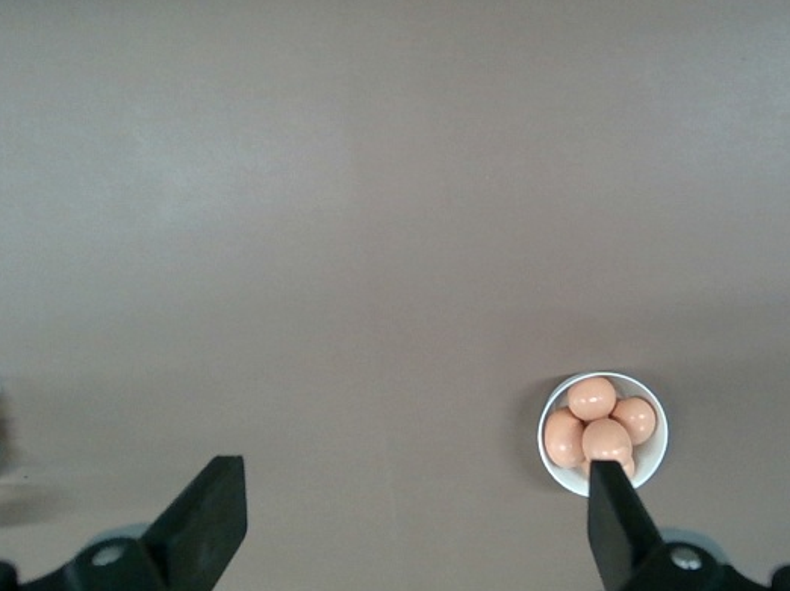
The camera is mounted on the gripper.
Q: Which way is the white bowl @ <650, 454>, left or right of the gripper jaws?
A: Relative to my fingers, the white bowl @ <650, 454> is on my right.
Q: I need to center on the egg @ <594, 393>. Shift left or right?
A: The egg @ <594, 393> lies to the gripper's right.
Q: How much approach distance remains between the fingertips and the white bowl @ <650, 454>?
A: Ignoring sideways offset, the white bowl @ <650, 454> is ahead of the fingertips along the approach axis by 35.3 cm.
Q: If the gripper moves 64 cm in the direction it points, is it still short of the egg @ <594, 393>, or not? Answer yes or no.
A: no
